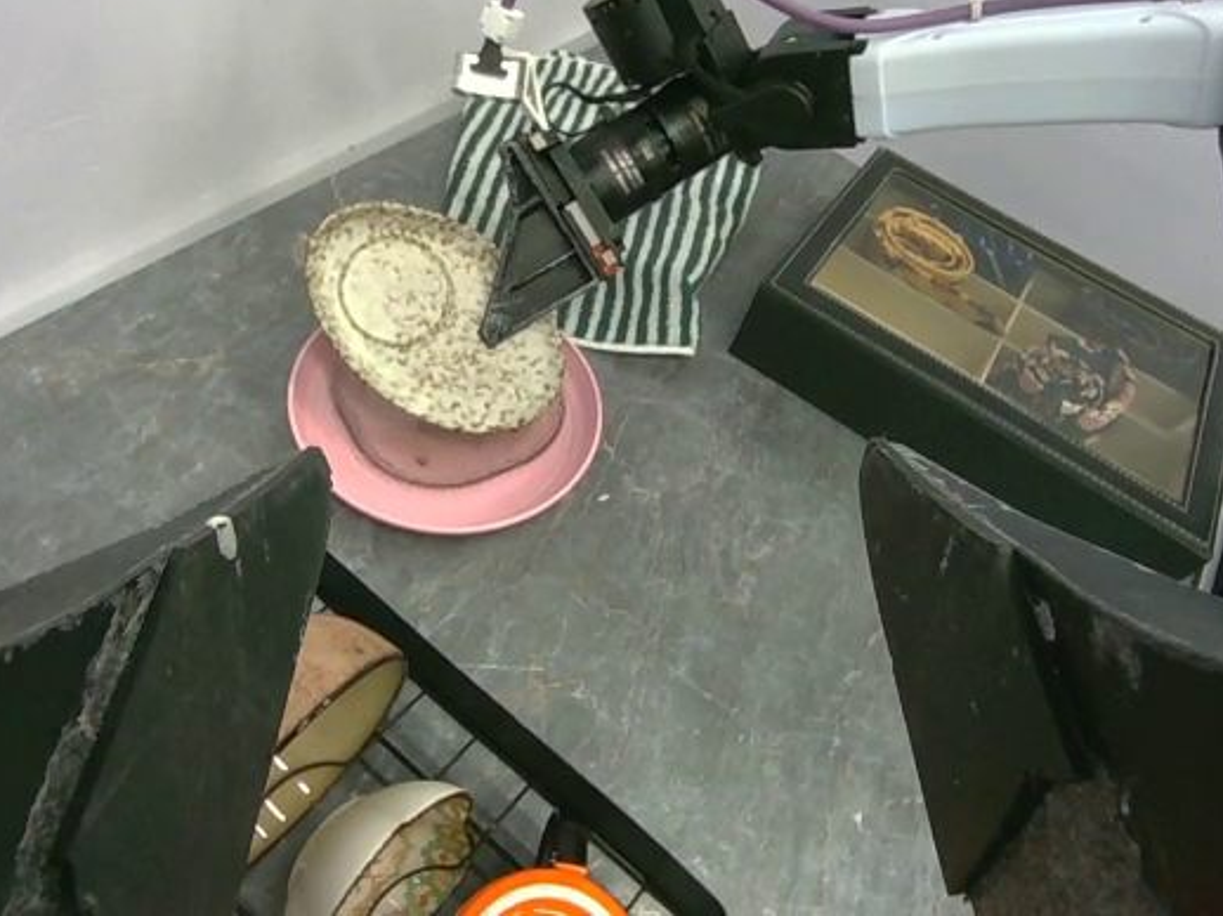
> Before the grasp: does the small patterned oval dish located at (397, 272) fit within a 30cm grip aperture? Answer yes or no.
Yes
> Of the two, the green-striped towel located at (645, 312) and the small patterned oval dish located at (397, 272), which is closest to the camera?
small patterned oval dish
